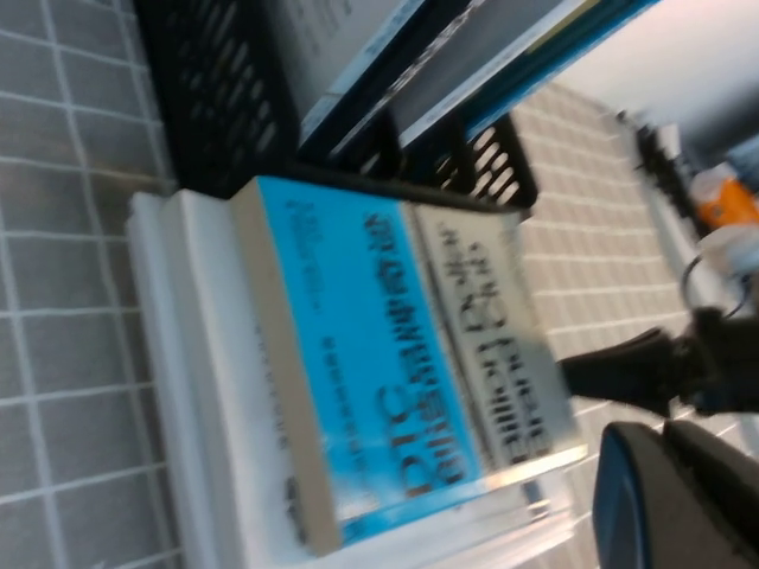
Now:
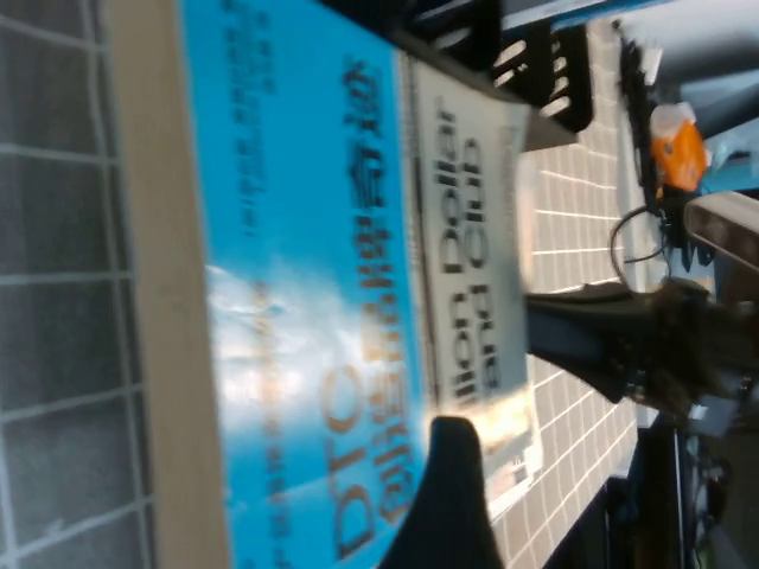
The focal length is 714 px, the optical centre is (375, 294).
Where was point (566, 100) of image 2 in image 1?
[515, 184]
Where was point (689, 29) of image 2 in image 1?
[693, 101]
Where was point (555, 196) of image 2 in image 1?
[580, 275]
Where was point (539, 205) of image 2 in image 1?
[561, 286]
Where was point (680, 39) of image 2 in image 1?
[689, 112]
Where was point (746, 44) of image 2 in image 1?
[755, 97]
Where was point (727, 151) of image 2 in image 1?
out of view
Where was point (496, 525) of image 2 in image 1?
on the gripper
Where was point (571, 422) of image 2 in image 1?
hidden
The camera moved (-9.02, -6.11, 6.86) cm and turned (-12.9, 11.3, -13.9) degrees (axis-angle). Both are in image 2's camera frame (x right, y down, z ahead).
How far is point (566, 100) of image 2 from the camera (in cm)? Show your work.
Match in image 1: (515, 184)
Lens distortion: small
Without the rotation = (515, 184) rotated by (12.9, -11.3, 13.9) degrees = (420, 38)
Parallax in x = 420 − 566 = -146 px
Pixels from centre = 420 − 375 = 45 px
Depth = (focal length × move right − pixels from centre × move ahead) / parallax = (714 × (-9.02) − 45 × 6.86) / (-146) = (-6440.28 − 308.7) / (-146) = -6748.98 / (-146) = 46.2 cm
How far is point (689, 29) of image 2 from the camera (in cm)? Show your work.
Match in image 1: (693, 101)
Lens distortion: small
Without the rotation = (693, 101) rotated by (12.9, -11.3, 13.9) degrees = (609, 6)
Parallax in x = 609 − 689 = -80 px
Pixels from centre = 609 − 375 = 234 px
Depth = (focal length × move right − pixels from centre × move ahead) / parallax = (714 × (-9.02) − 234 × 6.86) / (-80) = (-6440.28 − 1605.24) / (-80) = -8045.52 / (-80) = 100.6 cm
